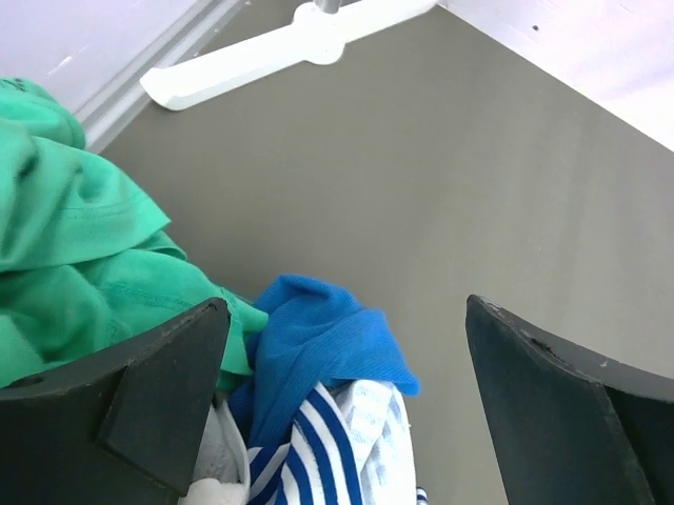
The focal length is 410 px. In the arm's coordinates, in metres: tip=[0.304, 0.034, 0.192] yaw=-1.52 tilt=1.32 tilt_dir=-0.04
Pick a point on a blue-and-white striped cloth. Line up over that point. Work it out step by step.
Blue-and-white striped cloth: pixel (328, 453)
Where the gripper would land: (317, 333)
Offset right in the picture ~ 0.003 m
Offset up in the picture ~ -0.049 m
Picture right, in the arm's axes = (cos(yaw), sin(yaw)) = (cos(-1.52), sin(-1.52)) = (0.051, -0.999)
Picture up, in the arm's axes = (-sin(yaw), cos(yaw)) = (0.999, 0.051)
Move = offset right * picture right + offset up * picture up = 0.003 * (0.051, -0.999) + (-0.049) * (0.999, 0.051) = (-0.049, -0.005) m
Target = tip + move = (0.304, 0.034) + (-0.049, -0.005) = (0.255, 0.029) m
Length of the move = sqrt((-0.049)**2 + (-0.005)**2) = 0.049 m
Lined up to begin with (within 0.02 m)? 0.049 >= 0.02, so no
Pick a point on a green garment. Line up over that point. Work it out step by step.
Green garment: pixel (74, 254)
Where the gripper would land: (317, 333)
Offset right in the picture ~ -0.099 m
Offset up in the picture ~ 0.019 m
Picture right, in the arm's axes = (cos(yaw), sin(yaw)) = (cos(-1.52), sin(-1.52)) = (0.051, -0.999)
Picture up, in the arm's axes = (-sin(yaw), cos(yaw)) = (0.999, 0.051)
Move = offset right * picture right + offset up * picture up = -0.099 * (0.051, -0.999) + 0.019 * (0.999, 0.051) = (0.014, 0.100) m
Target = tip + move = (0.304, 0.034) + (0.014, 0.100) = (0.318, 0.134) m
Length of the move = sqrt(0.014**2 + 0.100**2) = 0.101 m
Lined up to begin with (within 0.02 m)? 0.101 >= 0.02, so no
